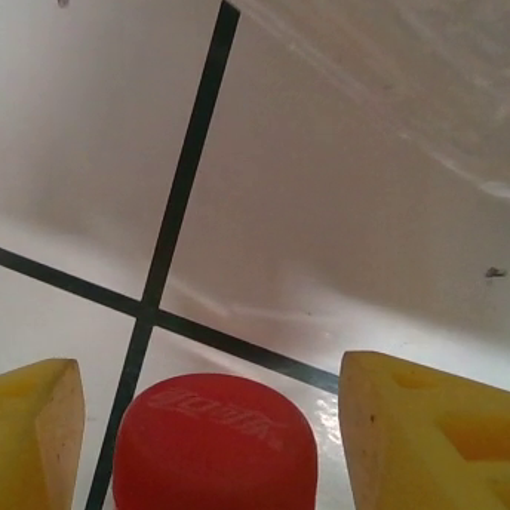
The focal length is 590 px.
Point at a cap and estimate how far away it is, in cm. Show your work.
Location: (214, 445)
Opposite edges: (116, 446), (315, 446)
Size in the image = 315 - 116 = 199 px
Real size ~ 2.9 cm
Depth = focal length * real size / size in the image = 590 * 2.9 / 199 = 8.6 cm
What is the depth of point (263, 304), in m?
0.114
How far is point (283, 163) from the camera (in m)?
0.108
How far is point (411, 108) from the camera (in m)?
0.100
